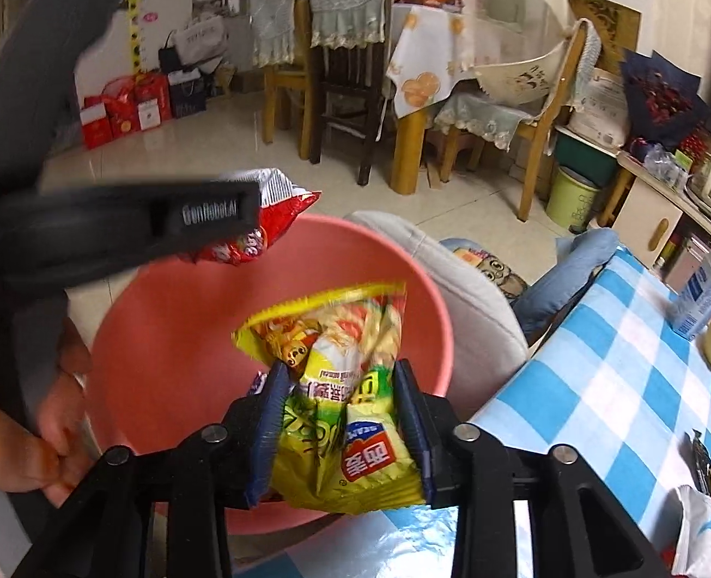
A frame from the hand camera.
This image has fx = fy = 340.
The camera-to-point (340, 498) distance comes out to eight centimetres.
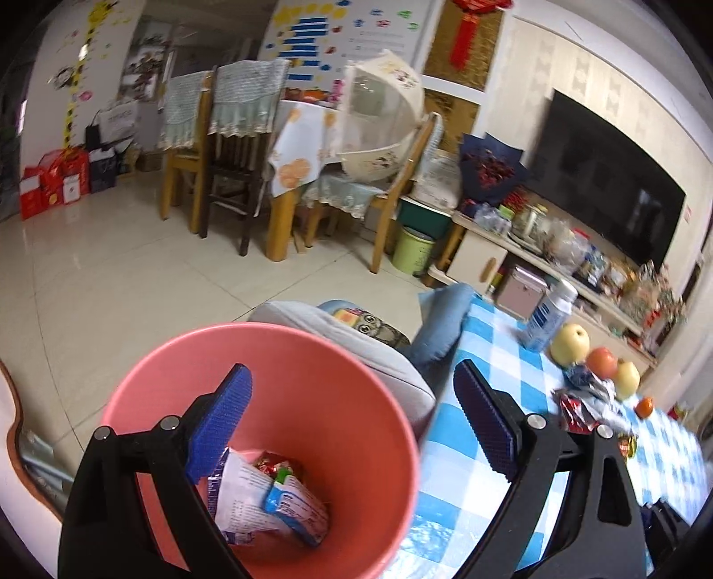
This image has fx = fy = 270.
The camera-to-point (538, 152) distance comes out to one hundred sixteen centimetres.
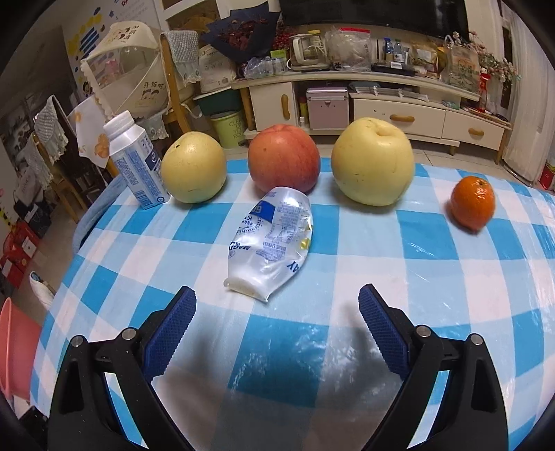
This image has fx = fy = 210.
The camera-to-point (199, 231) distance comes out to twenty-one centimetres.
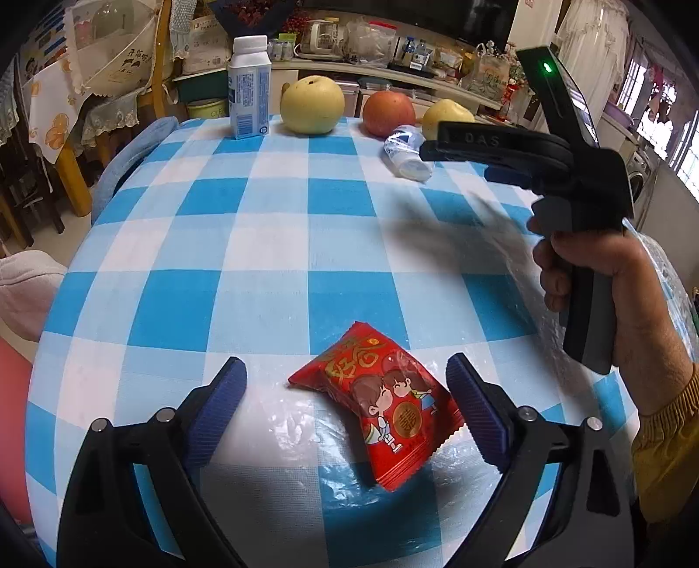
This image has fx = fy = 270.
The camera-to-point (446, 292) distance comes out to seventeen centimetres.
